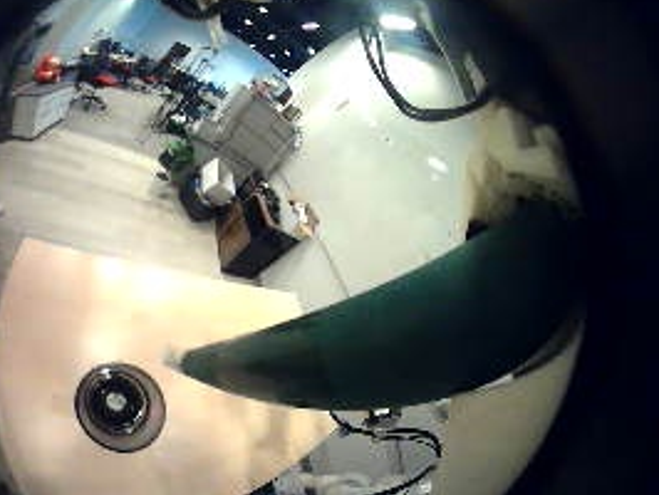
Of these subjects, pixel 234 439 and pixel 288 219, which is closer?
pixel 234 439

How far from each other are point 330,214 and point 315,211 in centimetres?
16.0

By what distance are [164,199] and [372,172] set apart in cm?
199.3

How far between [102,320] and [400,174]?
1830 millimetres

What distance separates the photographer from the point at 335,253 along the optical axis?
1529mm

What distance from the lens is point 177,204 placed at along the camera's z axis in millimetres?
1485

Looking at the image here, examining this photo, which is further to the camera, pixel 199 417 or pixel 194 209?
pixel 194 209

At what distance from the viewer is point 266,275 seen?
5.854 ft

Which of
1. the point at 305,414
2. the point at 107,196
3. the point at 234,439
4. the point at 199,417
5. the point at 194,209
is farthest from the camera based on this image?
the point at 194,209

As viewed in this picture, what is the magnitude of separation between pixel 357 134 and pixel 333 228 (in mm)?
1006

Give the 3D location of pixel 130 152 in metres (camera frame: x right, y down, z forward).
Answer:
(-2.140, -1.295, 1.205)

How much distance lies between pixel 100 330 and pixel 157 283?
0.226 metres

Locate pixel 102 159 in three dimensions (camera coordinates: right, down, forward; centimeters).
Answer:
(-207.4, -106.0, 82.3)

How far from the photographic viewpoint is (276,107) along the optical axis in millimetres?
1793

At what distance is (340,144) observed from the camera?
1.837 m

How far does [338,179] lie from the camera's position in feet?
5.689

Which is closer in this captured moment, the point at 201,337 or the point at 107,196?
the point at 201,337

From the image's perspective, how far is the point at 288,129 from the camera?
1874mm

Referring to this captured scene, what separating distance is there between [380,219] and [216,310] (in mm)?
1270

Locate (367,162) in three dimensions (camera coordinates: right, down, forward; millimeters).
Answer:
(368, -737, 1637)

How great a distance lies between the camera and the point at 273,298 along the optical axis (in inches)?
33.54

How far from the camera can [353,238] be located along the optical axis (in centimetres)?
150.2

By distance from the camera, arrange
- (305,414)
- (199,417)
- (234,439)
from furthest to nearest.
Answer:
(305,414), (234,439), (199,417)
